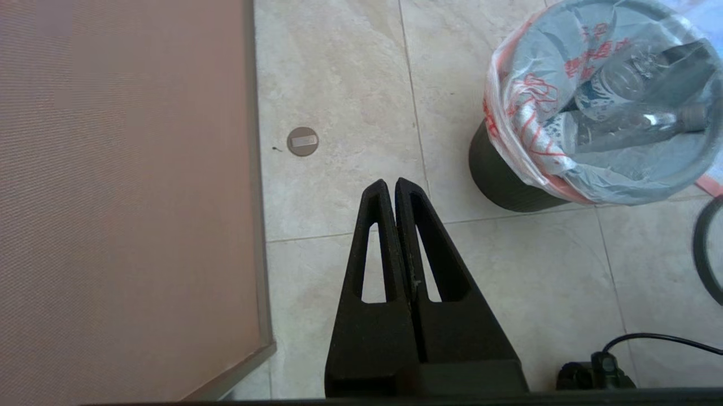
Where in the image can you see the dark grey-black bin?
[503,180]

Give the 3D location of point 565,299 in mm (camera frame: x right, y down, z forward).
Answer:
(367, 160, 638)

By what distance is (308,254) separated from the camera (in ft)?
2.127

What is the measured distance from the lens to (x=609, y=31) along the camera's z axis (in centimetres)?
44.6

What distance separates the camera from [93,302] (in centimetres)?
28.1

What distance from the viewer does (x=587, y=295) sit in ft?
2.097

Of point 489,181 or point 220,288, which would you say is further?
point 489,181

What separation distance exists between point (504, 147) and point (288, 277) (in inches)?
16.00

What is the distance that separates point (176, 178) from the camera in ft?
1.310

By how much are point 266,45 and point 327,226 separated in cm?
39.6

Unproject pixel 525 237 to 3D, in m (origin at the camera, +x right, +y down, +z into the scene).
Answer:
(0.304, 0.053, 0.656)

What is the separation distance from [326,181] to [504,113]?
1.175 feet

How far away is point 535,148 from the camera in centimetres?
39.4

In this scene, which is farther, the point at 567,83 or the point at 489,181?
the point at 489,181

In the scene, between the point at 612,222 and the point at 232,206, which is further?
the point at 612,222

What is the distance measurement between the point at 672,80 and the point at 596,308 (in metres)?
0.386

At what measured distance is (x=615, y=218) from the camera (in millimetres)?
664

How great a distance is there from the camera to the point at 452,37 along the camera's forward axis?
764mm
